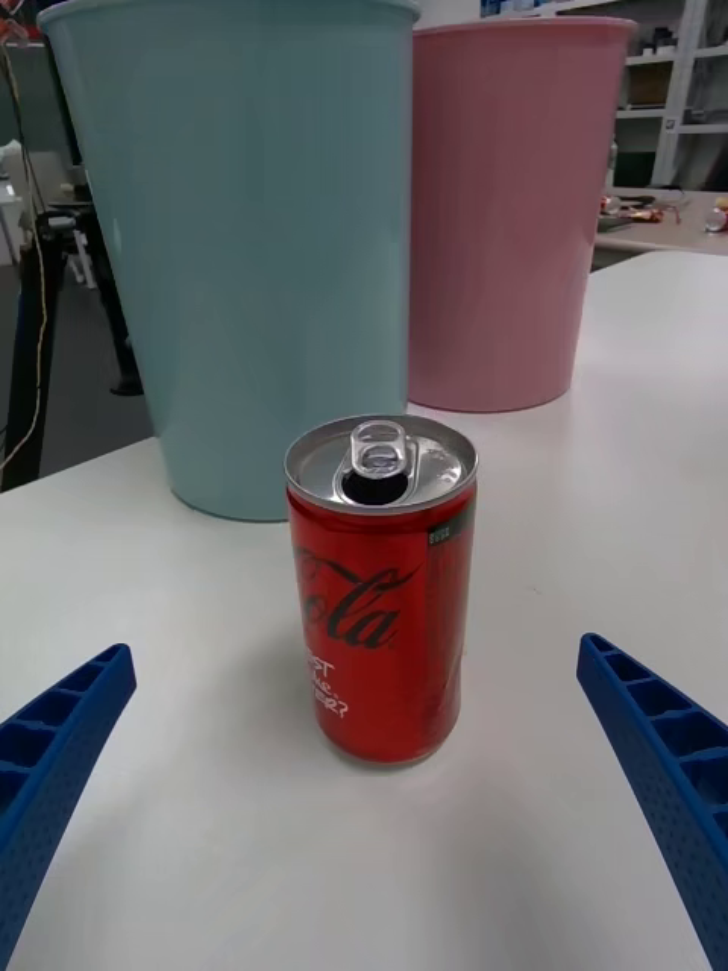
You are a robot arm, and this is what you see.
> longest dimension the can
A) 240 mm
B) 111 mm
B
> To grasp the can, what opening width is needed?
A) 215 mm
B) 454 mm
C) 49 mm
D) 102 mm
C
